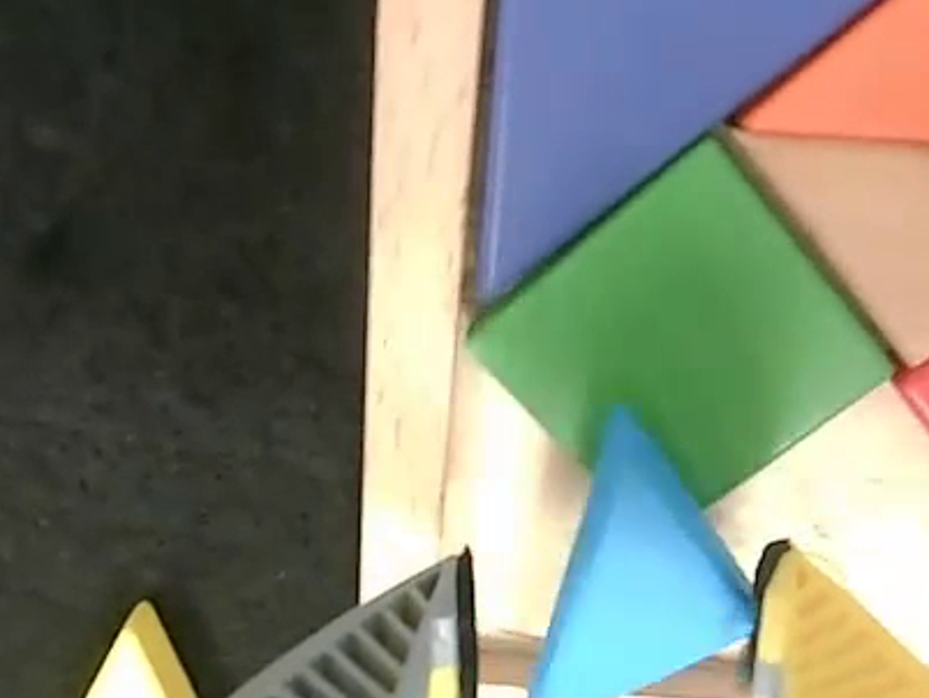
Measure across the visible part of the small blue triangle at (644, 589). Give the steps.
Real size ≈ 2.2 cm
Endpoints: (566, 567), (753, 620)
Size in the image = sqrt((753 - 566)^2 + (620 - 567)^2) = 194 px
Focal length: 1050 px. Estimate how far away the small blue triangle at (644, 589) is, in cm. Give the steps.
Depth = focal length * real size / size in the image = 1050 * 2.2 / 194 = 11.9 cm
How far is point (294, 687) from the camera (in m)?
0.102
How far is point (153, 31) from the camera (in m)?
0.113
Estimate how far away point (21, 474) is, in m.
0.139
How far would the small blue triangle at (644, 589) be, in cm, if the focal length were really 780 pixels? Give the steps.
Depth = focal length * real size / size in the image = 780 * 2.2 / 194 = 8.8 cm
